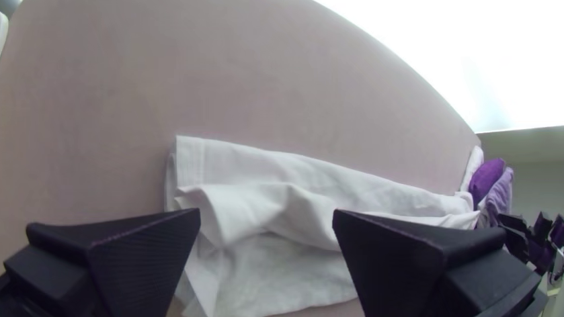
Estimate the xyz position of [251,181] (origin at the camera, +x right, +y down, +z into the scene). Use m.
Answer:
(-0.025, 0.019, 0.190)

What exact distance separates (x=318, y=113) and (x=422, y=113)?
260 millimetres

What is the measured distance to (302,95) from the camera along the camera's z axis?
0.238 meters

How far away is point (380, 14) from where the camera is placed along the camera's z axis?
36.2cm

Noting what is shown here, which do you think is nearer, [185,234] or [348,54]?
[185,234]

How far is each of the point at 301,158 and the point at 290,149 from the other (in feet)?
0.050

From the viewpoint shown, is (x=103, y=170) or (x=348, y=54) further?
(x=348, y=54)

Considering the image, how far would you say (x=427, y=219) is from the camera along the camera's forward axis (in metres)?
0.312

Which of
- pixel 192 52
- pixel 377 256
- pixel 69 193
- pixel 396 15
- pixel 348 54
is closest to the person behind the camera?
pixel 377 256

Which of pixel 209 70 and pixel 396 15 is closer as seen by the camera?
pixel 209 70

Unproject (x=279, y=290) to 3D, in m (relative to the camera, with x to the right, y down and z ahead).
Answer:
(0.000, 0.138, 0.214)

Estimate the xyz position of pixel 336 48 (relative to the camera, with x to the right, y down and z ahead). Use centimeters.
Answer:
(7.2, -14.1, 26.9)

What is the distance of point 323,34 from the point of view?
0.855 feet

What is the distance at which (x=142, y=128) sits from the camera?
162 millimetres

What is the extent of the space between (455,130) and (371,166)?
391 mm

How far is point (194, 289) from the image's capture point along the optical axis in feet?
0.513

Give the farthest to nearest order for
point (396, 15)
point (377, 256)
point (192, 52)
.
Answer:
point (396, 15) → point (192, 52) → point (377, 256)

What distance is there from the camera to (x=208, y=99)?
19.0 cm

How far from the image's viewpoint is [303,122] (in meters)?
0.237

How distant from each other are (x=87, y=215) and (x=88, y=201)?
1.2 cm

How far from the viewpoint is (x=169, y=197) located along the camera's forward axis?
169 millimetres

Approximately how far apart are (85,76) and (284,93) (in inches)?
7.62

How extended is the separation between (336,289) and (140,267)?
0.847 ft
